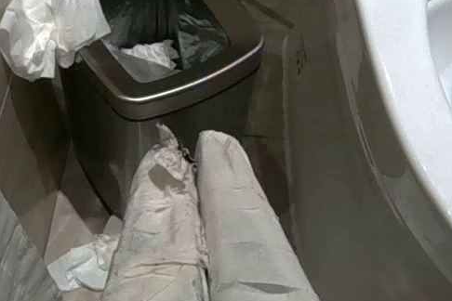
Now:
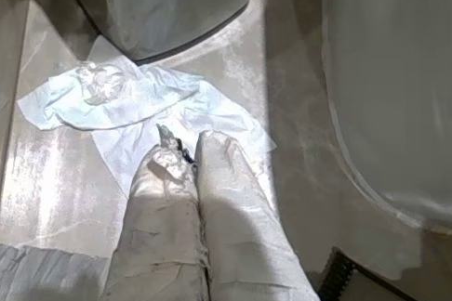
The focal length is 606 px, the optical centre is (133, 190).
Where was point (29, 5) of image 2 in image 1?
[57, 195]
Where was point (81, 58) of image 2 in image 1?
[97, 233]
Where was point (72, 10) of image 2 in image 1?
[91, 199]
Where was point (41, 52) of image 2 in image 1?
[65, 231]
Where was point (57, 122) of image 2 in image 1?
[75, 284]
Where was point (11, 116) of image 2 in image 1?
[39, 279]
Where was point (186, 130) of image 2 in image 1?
hidden
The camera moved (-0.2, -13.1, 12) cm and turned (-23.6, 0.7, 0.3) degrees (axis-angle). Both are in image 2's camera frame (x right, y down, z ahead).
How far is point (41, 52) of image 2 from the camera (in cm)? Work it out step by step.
Match in image 1: (65, 231)
Lens distortion: small
With the camera's turn undone = (65, 231) rotated by (23.6, -0.7, -0.3) degrees = (53, -27)
Parallax in y = -27 - 52 = -79 px
Pixels from centre = -27 - 190 = -217 px
Depth = (focal length * move down - pixels from centre * move ahead) / parallax = (606 * (-13.1) - (-217) * 12) / (-79) = (-7938.6 - (-2604)) / (-79) = -5334.6 / (-79) = 67.5 cm
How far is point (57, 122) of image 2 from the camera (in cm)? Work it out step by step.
Match in image 1: (75, 284)
Lens distortion: small
With the camera's turn undone = (75, 284) rotated by (23.6, -0.7, -0.3) degrees = (66, 30)
Parallax in y = 30 - 122 = -92 px
Pixels from centre = 30 - 190 = -160 px
Depth = (focal length * move down - pixels from centre * move ahead) / parallax = (606 * (-13.1) - (-160) * 12) / (-92) = (-7938.6 - (-1920)) / (-92) = -6018.6 / (-92) = 65.4 cm
